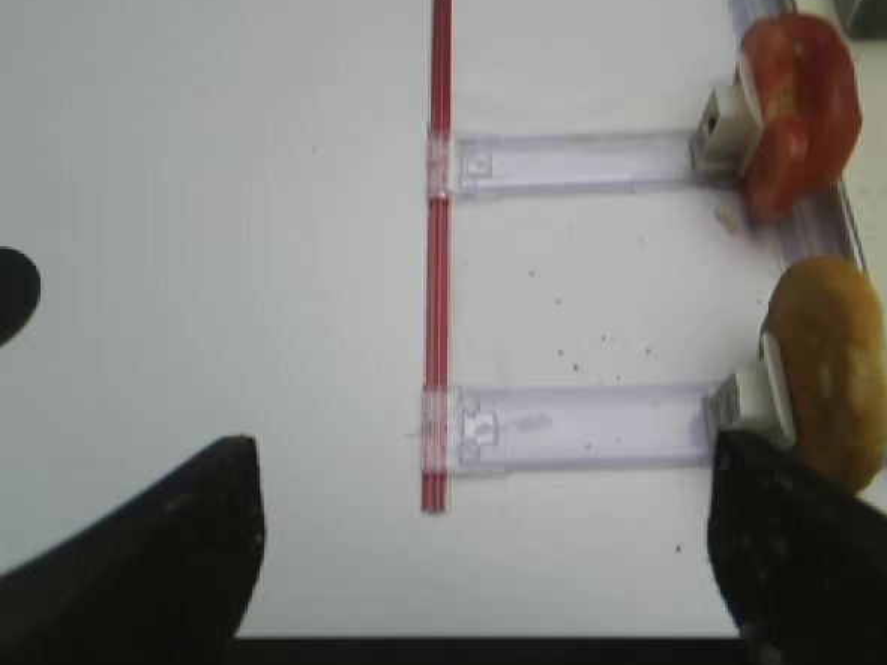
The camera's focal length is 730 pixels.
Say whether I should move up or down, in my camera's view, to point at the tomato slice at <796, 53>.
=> up
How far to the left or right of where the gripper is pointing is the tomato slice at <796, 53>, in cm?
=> right 13.8 centimeters
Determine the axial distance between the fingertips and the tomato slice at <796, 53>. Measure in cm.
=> 23.7 centimeters
